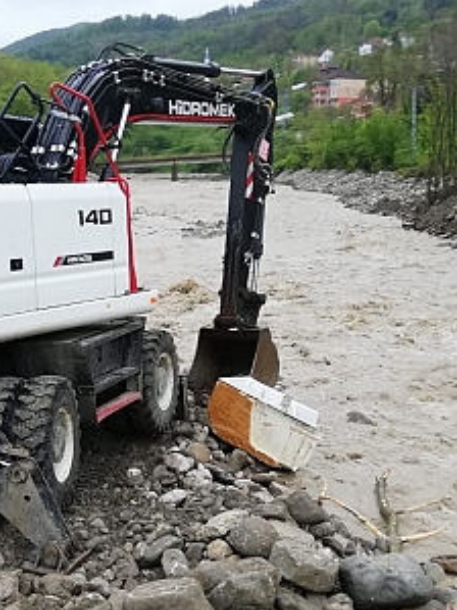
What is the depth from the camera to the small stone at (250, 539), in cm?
552.3
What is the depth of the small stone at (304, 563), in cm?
513.3
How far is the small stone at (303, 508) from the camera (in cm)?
645.7
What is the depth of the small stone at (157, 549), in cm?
551.2
